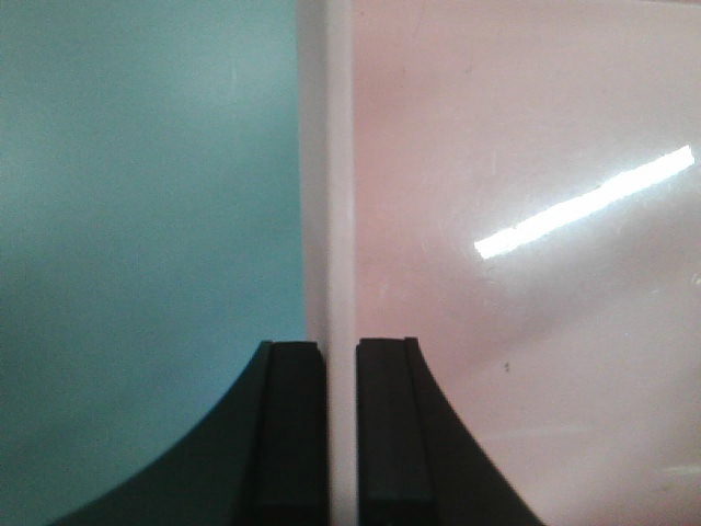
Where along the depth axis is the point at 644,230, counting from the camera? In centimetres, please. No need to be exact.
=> Estimated at 22 centimetres.
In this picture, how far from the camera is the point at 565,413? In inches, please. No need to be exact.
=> Close to 9 inches.
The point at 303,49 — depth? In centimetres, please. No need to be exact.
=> I'd say 19 centimetres.
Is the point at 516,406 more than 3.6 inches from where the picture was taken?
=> yes
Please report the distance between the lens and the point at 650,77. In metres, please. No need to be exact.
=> 0.22 metres, roughly.
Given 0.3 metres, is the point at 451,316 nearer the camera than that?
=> yes
